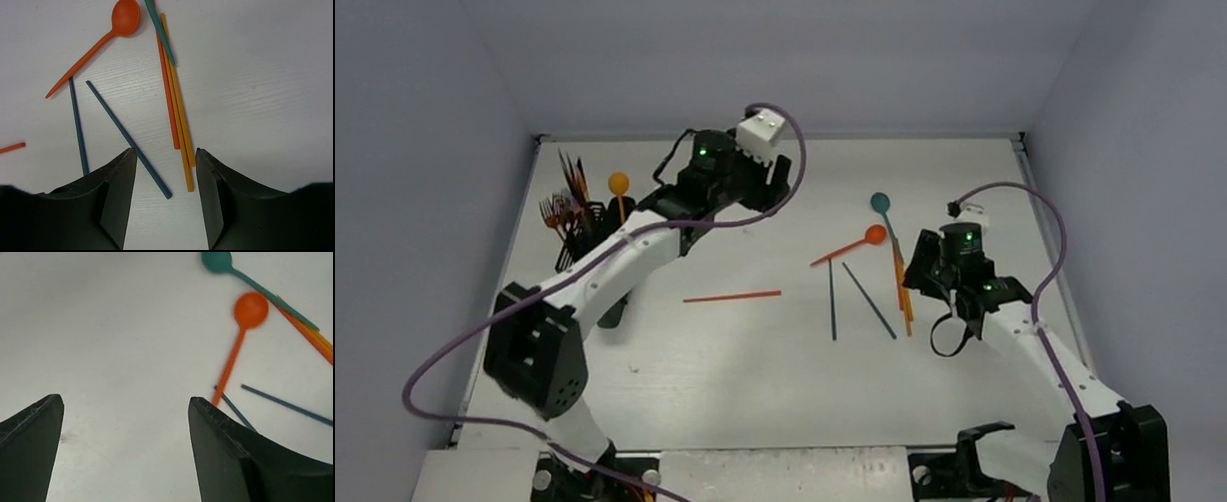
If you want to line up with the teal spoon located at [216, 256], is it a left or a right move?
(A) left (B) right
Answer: B
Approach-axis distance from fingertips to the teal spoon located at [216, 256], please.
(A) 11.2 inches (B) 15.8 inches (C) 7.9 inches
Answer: A
